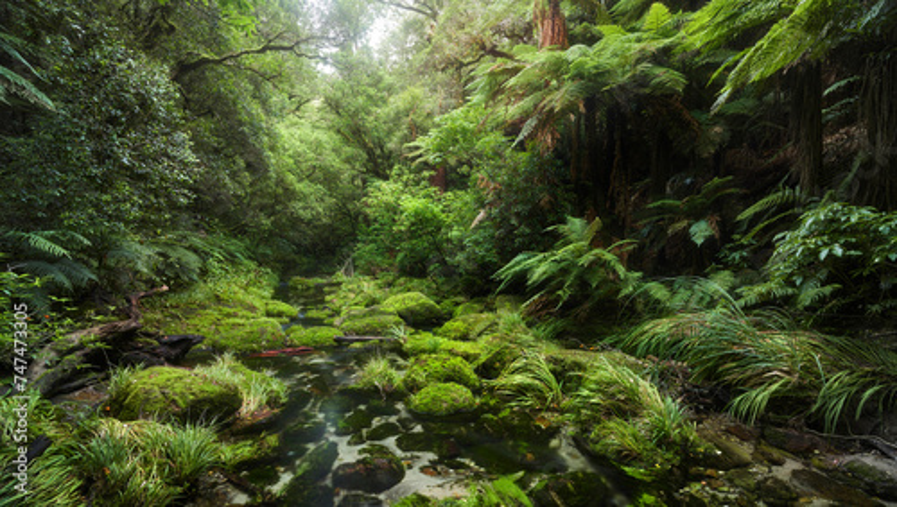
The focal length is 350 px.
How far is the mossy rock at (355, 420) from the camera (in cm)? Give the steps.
Opposite edges: (335, 432), (373, 415)
Physical size: about 43.6 cm
Size in the image = sqrt((373 - 335)^2 + (432 - 415)^2) = 42 px
Distance = focal length * physical size / size in the image = 350 * 43.6 / 42 = 363.3 cm
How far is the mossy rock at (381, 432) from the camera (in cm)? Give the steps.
Opposite edges: (365, 438), (399, 426)
Physical size: about 35.6 cm
Size in the image = sqrt((399 - 365)^2 + (438 - 426)^2) = 36 px
Distance = focal length * physical size / size in the image = 350 * 35.6 / 36 = 346.1 cm
